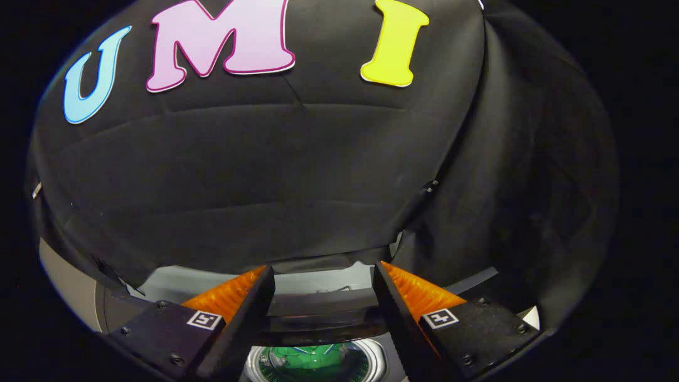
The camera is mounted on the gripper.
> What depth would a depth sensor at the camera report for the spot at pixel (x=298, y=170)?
556 mm
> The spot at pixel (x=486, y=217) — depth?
582 mm
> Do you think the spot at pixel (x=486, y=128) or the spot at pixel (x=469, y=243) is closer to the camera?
the spot at pixel (x=486, y=128)
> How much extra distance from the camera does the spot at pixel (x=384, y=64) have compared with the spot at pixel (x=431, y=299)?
316 mm
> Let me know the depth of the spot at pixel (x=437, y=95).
504 mm
